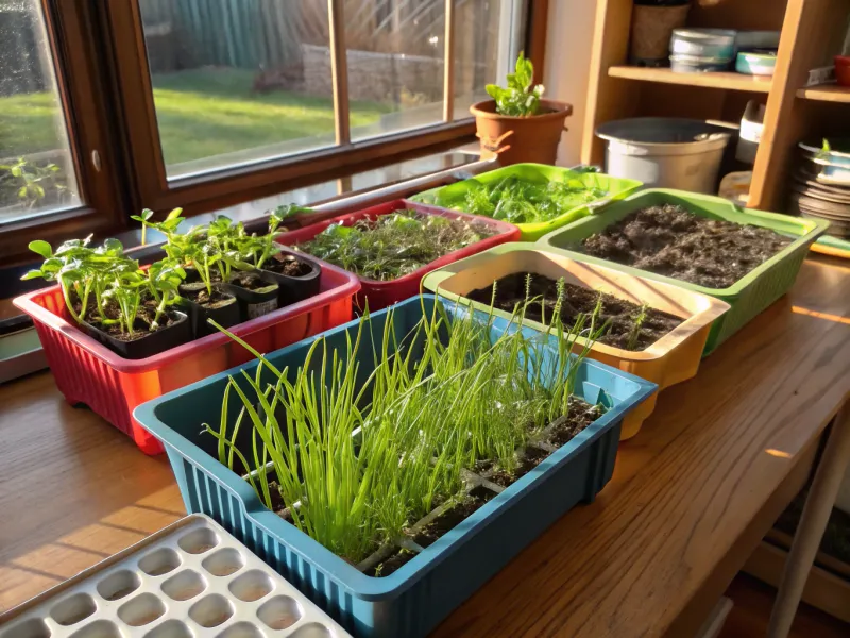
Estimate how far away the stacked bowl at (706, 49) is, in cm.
149.7
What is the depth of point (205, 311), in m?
0.864
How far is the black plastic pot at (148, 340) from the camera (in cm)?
80.9
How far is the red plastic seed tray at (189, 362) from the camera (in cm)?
83.3
